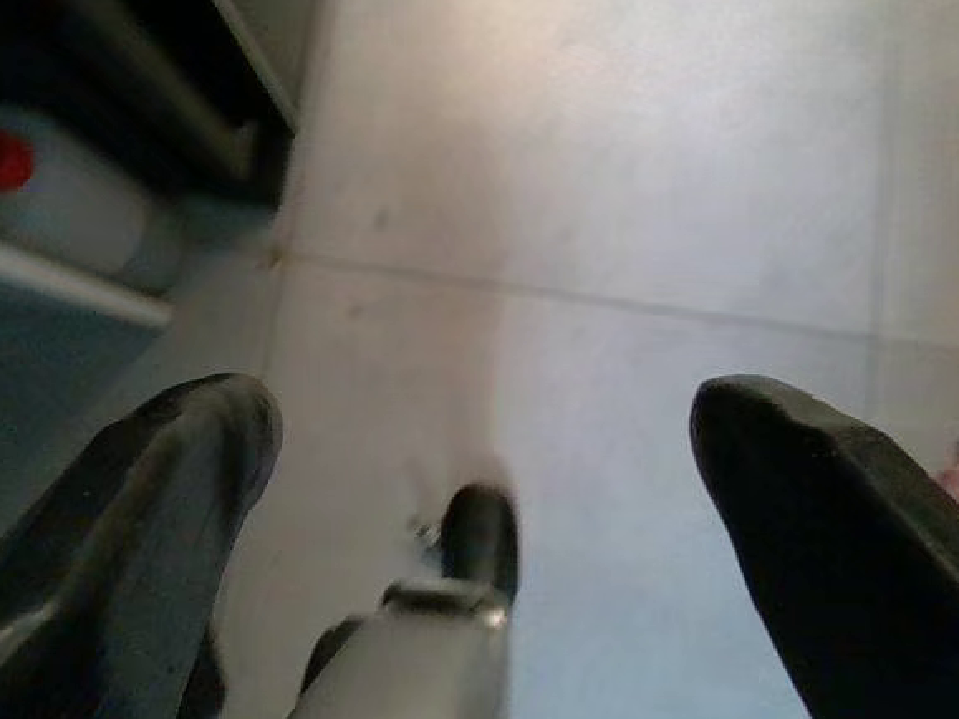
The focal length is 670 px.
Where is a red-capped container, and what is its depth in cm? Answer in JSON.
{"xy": [53, 191], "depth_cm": 50.4}
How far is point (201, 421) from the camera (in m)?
0.079
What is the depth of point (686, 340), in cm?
63.1
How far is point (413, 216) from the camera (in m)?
0.679
